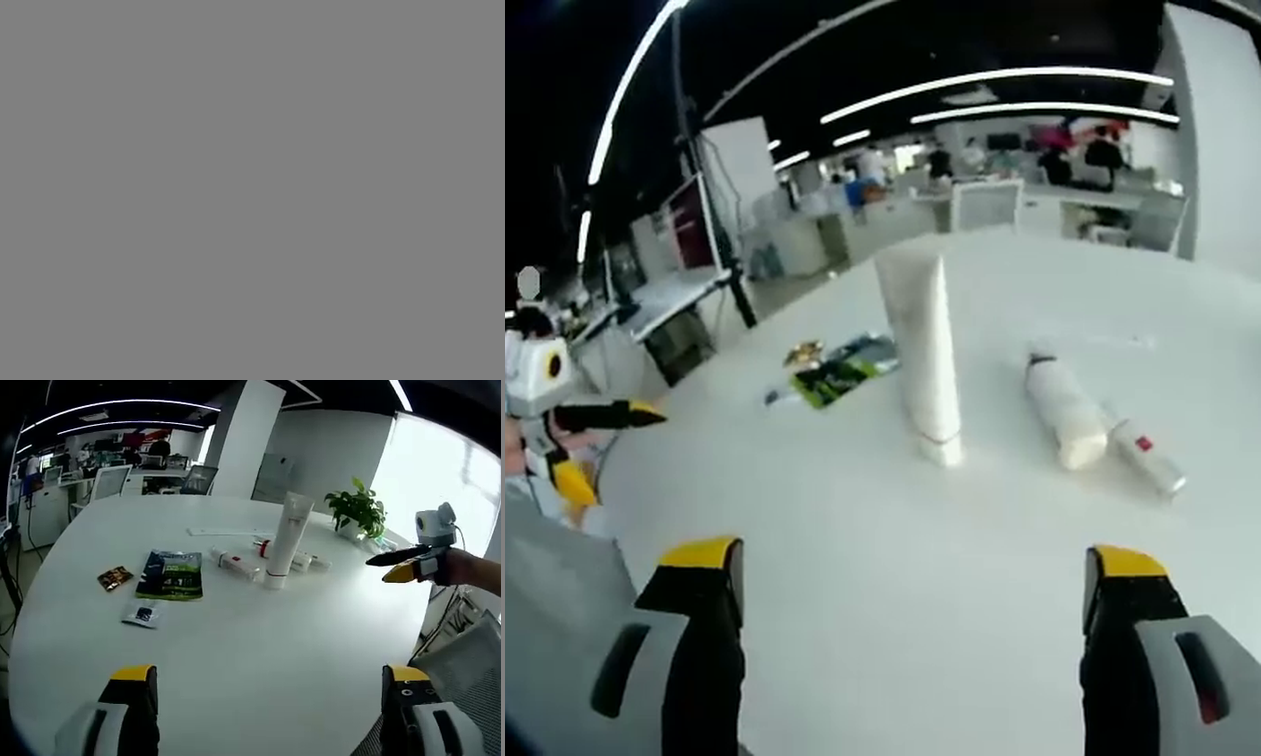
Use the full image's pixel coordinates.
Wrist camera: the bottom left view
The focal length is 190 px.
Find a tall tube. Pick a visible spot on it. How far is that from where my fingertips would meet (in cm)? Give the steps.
Where the fingertips would meet: at (266, 655), depth ≈ 12.4 cm
Tall tube: at (285, 543), depth ≈ 32.7 cm
Forward = object depth - fingertip depth = 32.7 - 12.4 = 20.3 cm
Right of the fingertips ≈ 2.8 cm
Down from the fingertips ≈ -11.8 cm
Distance = √(forward² + right² + down²) = √(20.3² + 2.8² + (-11.8)²) = 23.6 cm
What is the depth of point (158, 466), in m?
2.317
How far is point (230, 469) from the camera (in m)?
2.473
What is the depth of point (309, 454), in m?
2.649
